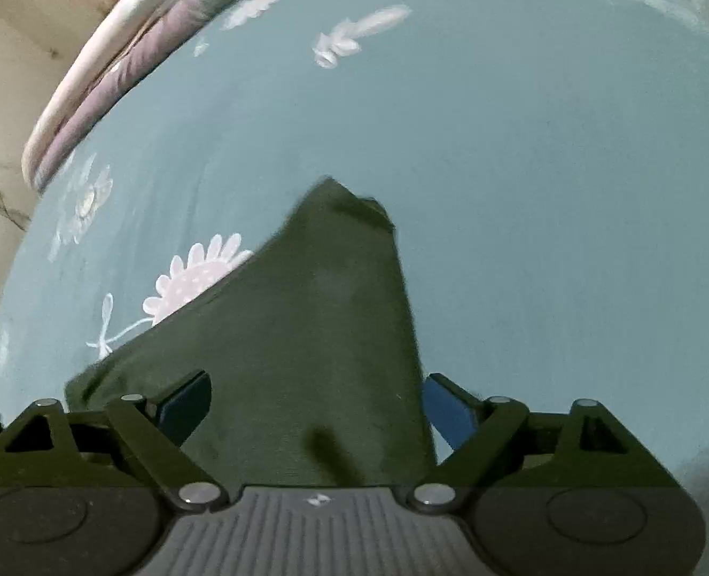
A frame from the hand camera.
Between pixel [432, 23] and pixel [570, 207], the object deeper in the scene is pixel [432, 23].
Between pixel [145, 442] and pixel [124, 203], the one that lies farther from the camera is pixel [124, 203].
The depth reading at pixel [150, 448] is 7 cm.
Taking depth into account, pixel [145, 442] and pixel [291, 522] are 4 cm apart.
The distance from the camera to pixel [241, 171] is 35 cm.
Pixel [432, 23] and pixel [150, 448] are 38 cm apart.
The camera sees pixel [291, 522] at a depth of 5 cm.
